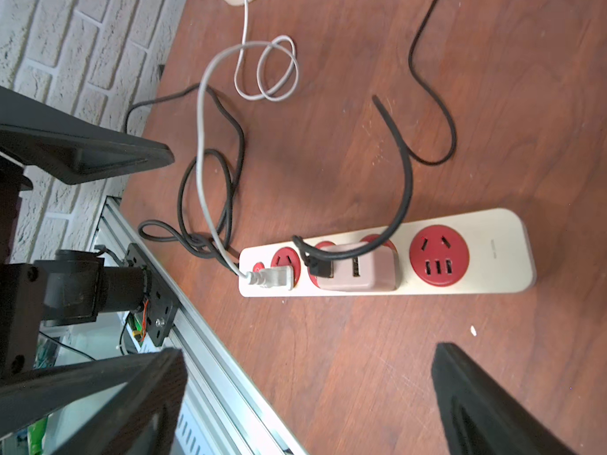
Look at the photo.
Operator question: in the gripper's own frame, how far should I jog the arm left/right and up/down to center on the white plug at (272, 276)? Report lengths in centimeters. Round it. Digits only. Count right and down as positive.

-4, 9

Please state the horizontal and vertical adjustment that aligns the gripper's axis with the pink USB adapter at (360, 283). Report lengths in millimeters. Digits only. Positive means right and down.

28, 40

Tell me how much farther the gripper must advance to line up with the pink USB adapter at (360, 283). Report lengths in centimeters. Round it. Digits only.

8

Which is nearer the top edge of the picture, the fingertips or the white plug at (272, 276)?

the white plug at (272, 276)

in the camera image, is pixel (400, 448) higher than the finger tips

no

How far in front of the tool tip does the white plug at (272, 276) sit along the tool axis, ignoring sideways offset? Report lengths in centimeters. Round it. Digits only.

14

